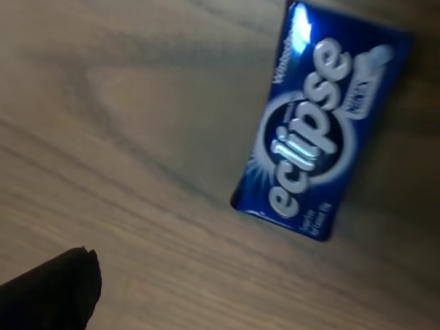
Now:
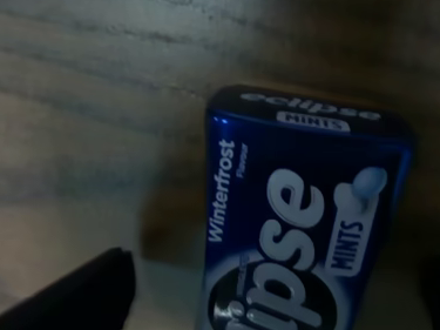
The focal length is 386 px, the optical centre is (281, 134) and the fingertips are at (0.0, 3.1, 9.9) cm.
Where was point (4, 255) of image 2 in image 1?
[125, 102]
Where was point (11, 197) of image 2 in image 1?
[140, 60]
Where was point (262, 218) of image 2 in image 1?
[308, 70]
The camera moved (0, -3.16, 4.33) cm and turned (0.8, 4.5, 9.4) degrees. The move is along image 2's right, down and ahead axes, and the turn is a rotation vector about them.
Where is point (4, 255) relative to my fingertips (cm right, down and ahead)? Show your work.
Match in image 1: (125, 102)
Lens distortion: small
Without the rotation = (125, 102) rotated by (-0.8, -4.5, -9.4) degrees = (86, 136)
Parallax in y = 136 - 255 = -119 px
Pixels from centre = 136 - 134 = 2 px
Depth = (focal length * move down - pixels from centre * move ahead) / parallax = (386 * (-3.16) - 2 * 4.33) / (-119) = (-1219.76 - 8.66) / (-119) = -1228.42 / (-119) = 10.3 cm
Right of the camera = (x - centre x) * depth / focal length = (4 - 281) * 10.3 / 386 = -7.4 cm
Down from the camera = (y - centre y) * depth / focal length = (255 - 134) * 10.3 / 386 = 3.2 cm
From the fingertips = (right, down, depth) - fingertips = (-7.4, 3.2, 10.3) - (0.0, 3.1, 9.9) = (-7.4, 0.1, 0.4) cm
Between the fingers? no
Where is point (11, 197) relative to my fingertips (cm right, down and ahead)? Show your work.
Match in image 1: (140, 60)
Lens distortion: small
Without the rotation = (140, 60) rotated by (-0.8, -4.5, -9.4) degrees = (95, 90)
Parallax in y = 90 - 197 = -107 px
Pixels from centre = 90 - 134 = -44 px
Depth = (focal length * move down - pixels from centre * move ahead) / parallax = (386 * (-3.16) - (-44) * 4.33) / (-107) = (-1219.76 - (-190.52)) / (-107) = -1029.24 / (-107) = 9.6 cm
Right of the camera = (x - centre x) * depth / focal length = (11 - 281) * 9.6 / 386 = -6.7 cm
Down from the camera = (y - centre y) * depth / focal length = (197 - 134) * 9.6 / 386 = 1.6 cm
From the fingertips = (right, down, depth) - fingertips = (-6.7, 1.6, 9.6) - (0.0, 3.1, 9.9) = (-6.7, -1.5, -0.3) cm
Between the fingers? no
